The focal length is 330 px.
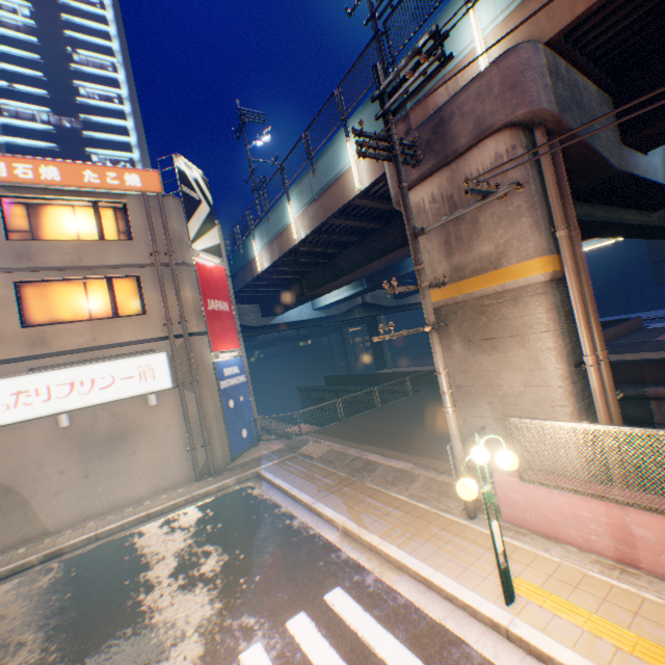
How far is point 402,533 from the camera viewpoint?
23.0ft

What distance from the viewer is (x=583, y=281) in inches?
277

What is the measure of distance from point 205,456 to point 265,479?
3.10 m

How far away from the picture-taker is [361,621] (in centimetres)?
530

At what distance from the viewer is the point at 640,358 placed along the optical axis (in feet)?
57.2

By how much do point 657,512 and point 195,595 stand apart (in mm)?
7999

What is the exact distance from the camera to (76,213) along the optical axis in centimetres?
1277

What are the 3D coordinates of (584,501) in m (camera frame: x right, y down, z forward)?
(4.09, 2.74, 5.40)

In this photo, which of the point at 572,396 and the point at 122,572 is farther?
the point at 122,572

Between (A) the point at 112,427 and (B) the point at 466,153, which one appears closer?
(B) the point at 466,153

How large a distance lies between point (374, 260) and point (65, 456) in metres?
14.8

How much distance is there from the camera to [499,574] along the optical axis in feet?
15.9

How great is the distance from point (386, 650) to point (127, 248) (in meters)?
14.4

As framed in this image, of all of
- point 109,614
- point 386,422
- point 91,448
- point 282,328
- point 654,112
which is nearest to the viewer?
point 109,614

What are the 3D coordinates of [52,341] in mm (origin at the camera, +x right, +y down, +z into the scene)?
(-9626, 304, 11430)

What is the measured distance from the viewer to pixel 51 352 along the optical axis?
11375 mm

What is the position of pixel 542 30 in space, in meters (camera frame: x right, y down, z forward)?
(4.26, -6.11, 6.73)

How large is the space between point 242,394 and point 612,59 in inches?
664

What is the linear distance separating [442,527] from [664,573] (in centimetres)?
336

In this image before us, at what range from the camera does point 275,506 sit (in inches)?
390

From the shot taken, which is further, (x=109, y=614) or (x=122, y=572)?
(x=122, y=572)

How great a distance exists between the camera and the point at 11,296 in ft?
36.2

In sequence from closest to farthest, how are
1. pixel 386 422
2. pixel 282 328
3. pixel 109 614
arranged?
pixel 109 614 < pixel 386 422 < pixel 282 328
